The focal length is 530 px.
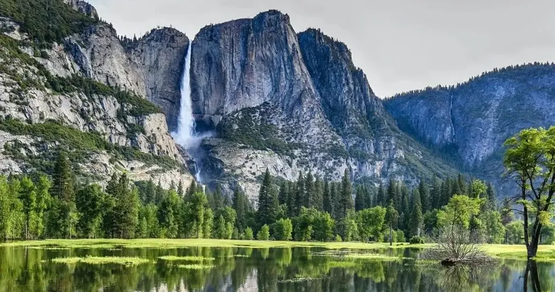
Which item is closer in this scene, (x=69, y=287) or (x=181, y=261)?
(x=69, y=287)

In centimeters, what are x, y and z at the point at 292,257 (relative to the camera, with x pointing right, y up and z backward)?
(207, -1552, -7419)

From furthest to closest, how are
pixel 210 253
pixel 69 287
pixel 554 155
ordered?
pixel 210 253
pixel 554 155
pixel 69 287

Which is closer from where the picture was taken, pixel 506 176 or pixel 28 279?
pixel 28 279

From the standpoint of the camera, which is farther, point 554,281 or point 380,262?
point 380,262

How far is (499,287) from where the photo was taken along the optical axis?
41.8 meters

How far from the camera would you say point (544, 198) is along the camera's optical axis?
2436 inches

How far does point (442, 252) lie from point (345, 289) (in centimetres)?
2762

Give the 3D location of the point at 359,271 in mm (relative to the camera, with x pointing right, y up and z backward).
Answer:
(8386, -12802, -54625)

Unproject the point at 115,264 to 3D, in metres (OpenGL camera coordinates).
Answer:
(-16.83, -12.28, -55.50)

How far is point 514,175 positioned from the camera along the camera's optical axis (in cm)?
6812

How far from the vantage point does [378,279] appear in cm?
4800

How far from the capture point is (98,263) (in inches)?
2190

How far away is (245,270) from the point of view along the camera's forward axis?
177 ft

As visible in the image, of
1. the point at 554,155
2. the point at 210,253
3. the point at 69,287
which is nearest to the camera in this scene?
the point at 69,287

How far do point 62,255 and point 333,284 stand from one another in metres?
37.6

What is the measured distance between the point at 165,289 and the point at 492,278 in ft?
93.5

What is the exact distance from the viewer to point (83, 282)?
42094mm

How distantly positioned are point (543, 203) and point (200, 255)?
142ft

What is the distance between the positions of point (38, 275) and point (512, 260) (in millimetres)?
54351

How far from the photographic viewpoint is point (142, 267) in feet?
176

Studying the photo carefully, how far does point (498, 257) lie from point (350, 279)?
31320 millimetres

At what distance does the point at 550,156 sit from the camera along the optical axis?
60.0m
